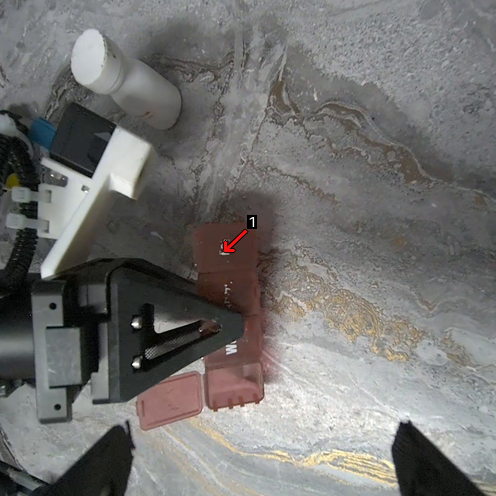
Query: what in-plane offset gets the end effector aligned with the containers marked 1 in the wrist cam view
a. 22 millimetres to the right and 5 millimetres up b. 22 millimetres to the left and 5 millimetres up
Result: b.
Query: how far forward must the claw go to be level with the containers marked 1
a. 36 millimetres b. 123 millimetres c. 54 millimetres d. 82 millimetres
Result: b.
